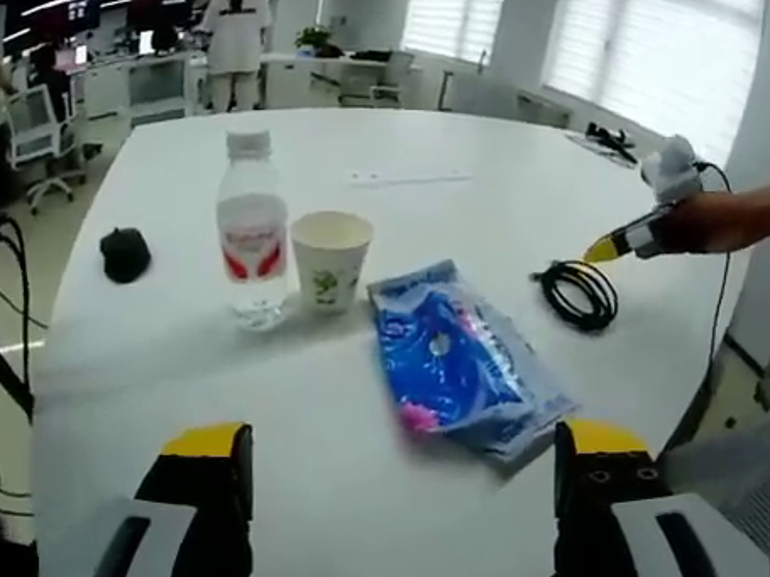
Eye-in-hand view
With pixel x growing to the right, is the x of the paper cup minus the x of the blue packet near (467, 381) negative or positive?
Answer:
negative
Which would be the incorrect pick if the instruction was 'take the one on the right in this view', the blue packet near (467, 381) or the paper cup?
Answer:
the paper cup
If a hook dragged the bottle near (253, 214) horizontally until it lined up with the picture's centre, would it move right or left?
Answer:
right
Is this statement true or false: the blue packet near (467, 381) is smaller than the paper cup in real life?
Answer:
false
Which should you avoid if you want the larger object, the paper cup or the blue packet near (467, 381)?
Answer:
the paper cup
